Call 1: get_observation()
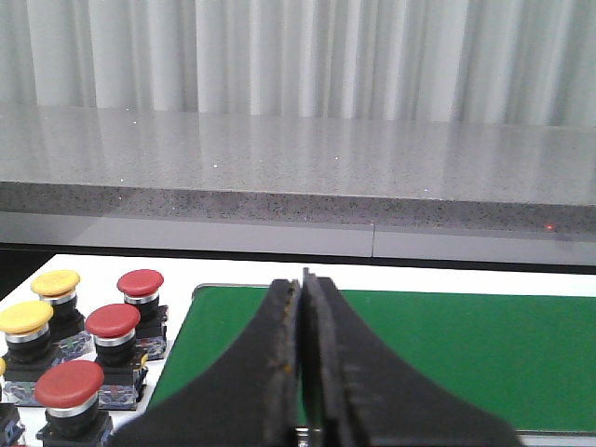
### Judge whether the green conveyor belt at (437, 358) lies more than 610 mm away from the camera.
nope

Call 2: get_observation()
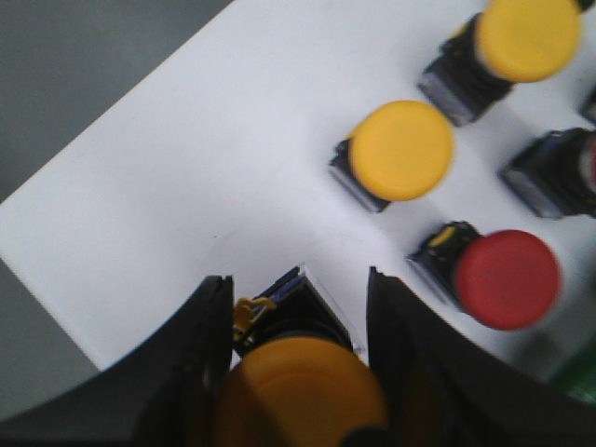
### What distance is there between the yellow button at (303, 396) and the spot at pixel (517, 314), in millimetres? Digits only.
109

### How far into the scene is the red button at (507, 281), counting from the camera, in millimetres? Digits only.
168

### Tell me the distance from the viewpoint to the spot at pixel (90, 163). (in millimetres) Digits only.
241

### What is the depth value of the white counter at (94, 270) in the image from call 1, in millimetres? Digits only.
562

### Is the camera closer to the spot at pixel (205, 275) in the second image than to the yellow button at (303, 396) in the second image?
nope

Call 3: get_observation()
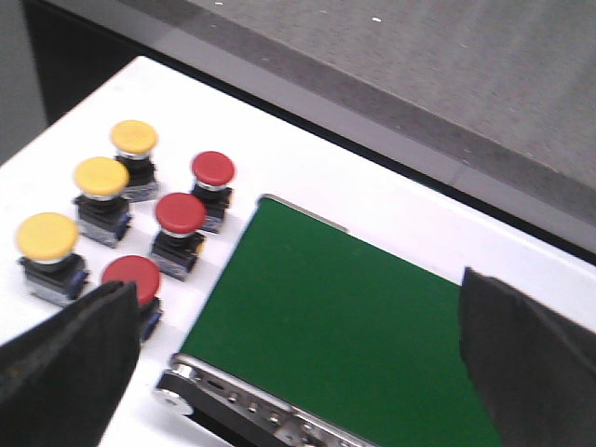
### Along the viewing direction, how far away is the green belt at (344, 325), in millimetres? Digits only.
331

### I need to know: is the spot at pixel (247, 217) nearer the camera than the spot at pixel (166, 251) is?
nope

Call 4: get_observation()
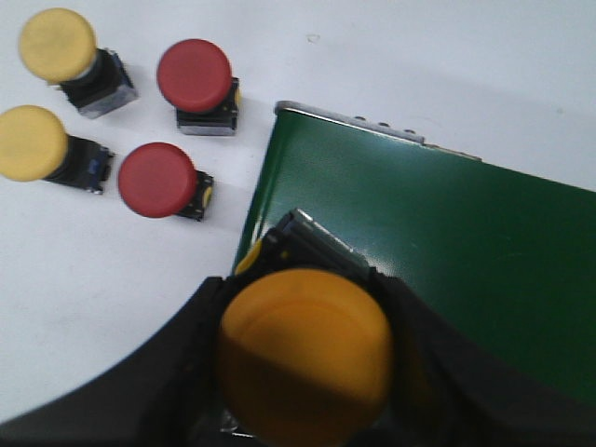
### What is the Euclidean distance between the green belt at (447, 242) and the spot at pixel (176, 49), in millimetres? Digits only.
171

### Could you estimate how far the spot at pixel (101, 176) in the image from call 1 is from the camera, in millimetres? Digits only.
602

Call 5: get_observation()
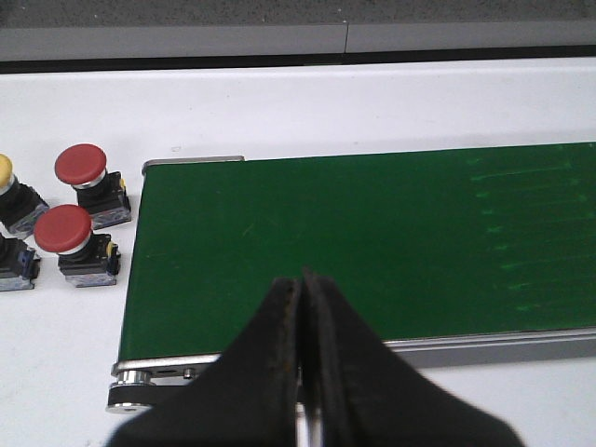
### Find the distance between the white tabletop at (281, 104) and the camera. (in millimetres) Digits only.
488

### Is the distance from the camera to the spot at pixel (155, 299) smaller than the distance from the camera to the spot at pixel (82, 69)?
yep

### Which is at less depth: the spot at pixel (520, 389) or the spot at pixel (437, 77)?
spot at pixel (520, 389)

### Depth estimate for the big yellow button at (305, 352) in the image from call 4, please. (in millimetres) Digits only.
94

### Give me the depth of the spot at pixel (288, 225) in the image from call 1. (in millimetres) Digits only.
584

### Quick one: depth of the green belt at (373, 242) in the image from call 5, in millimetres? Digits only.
320

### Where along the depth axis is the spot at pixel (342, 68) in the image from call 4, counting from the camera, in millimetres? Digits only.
316

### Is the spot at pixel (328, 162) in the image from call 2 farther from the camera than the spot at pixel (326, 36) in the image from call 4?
nope

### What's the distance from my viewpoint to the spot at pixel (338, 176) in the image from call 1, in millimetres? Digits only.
638

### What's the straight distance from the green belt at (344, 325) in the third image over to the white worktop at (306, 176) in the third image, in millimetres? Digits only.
220

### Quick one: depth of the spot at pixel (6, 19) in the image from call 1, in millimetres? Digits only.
1008

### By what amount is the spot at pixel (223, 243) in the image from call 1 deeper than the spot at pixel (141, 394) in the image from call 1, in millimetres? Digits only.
242

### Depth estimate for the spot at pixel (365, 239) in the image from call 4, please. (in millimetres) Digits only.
235

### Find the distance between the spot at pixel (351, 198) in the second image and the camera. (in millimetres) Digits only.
244

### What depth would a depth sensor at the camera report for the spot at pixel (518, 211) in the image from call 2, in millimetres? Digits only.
245

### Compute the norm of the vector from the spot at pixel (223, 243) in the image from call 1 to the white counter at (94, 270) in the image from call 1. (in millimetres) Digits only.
159

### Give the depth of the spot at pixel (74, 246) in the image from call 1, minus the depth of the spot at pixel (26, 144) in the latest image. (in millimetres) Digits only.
155

